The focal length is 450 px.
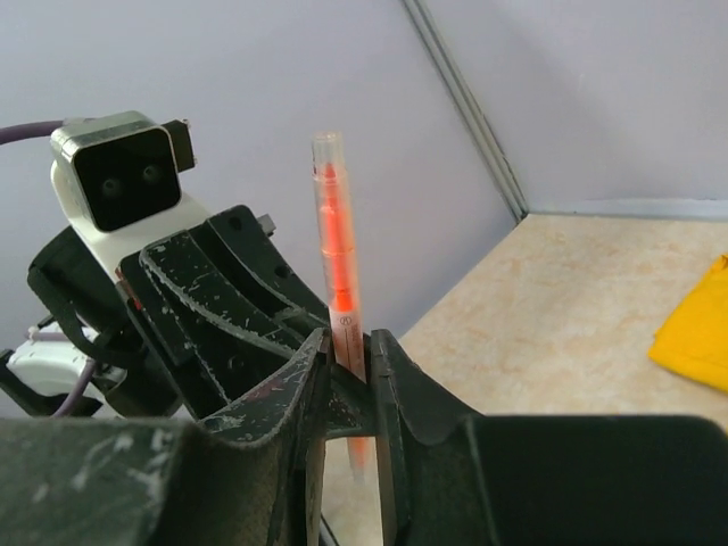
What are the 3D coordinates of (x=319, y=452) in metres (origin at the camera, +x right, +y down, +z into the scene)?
(-0.011, 0.043, 0.109)

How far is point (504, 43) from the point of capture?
78.2cm

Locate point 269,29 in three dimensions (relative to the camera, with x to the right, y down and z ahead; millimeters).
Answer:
(-163, -426, 760)

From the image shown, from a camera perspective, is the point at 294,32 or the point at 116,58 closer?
the point at 116,58

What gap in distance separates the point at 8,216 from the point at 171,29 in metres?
0.38

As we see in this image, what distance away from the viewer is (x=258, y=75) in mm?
765

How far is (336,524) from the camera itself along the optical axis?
0.62 metres

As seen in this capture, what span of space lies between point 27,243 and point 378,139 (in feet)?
2.02

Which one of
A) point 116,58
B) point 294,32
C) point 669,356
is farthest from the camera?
point 294,32

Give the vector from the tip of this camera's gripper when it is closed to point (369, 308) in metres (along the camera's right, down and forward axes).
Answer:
(0.014, 0.046, 0.770)

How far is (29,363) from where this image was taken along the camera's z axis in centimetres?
42.1

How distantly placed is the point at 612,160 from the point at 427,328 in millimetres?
446

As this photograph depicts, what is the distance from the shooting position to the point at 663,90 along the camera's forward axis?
2.065 feet

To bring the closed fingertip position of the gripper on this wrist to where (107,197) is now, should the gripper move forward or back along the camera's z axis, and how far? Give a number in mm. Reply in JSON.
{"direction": "forward", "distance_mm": 37}

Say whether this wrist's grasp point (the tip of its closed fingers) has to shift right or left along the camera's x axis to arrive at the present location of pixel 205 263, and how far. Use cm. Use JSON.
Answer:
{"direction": "left", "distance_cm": 6.2}

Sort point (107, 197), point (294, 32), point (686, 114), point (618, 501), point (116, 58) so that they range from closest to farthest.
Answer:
point (618, 501) → point (107, 197) → point (686, 114) → point (116, 58) → point (294, 32)

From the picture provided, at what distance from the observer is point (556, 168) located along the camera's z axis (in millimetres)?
891

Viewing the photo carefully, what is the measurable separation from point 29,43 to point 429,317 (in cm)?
77.8

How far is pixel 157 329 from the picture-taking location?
0.585 ft

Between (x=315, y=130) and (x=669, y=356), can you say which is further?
(x=315, y=130)

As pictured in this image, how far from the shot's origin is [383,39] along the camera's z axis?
2.786 feet

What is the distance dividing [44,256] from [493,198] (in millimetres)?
921

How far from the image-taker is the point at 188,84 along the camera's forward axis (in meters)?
0.72

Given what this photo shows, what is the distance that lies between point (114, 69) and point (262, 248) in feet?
2.16

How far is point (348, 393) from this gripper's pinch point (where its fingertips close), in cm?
1.8

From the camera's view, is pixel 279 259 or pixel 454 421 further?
pixel 279 259

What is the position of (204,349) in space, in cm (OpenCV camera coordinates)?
(-6.5, 3.0, 18.0)
